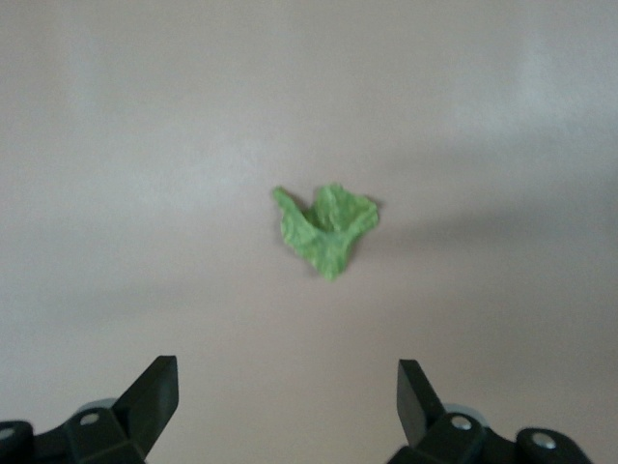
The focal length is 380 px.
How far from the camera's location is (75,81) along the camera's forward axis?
0.437 meters

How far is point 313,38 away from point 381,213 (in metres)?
0.210

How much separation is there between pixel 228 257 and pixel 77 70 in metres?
0.281

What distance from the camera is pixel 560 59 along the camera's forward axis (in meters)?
0.400

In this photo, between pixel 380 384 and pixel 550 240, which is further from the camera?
pixel 380 384

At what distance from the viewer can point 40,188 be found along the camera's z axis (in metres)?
0.462

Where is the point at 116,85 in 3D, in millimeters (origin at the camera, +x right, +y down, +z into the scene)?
(-229, -176, 435)

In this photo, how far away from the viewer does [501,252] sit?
17.27 inches

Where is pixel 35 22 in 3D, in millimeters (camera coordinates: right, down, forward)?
(-319, -246, 429)

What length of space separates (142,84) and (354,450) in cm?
53.1

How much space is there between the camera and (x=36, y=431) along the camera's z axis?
52.3 cm

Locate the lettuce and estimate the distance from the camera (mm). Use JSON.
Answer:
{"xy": [326, 228], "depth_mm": 429}

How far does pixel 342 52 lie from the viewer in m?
0.413

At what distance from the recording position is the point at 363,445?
1.617 feet

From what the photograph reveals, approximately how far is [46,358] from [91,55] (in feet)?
1.296

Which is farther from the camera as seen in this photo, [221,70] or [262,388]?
[262,388]

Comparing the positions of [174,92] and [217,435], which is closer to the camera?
[174,92]

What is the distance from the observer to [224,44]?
1.376 feet
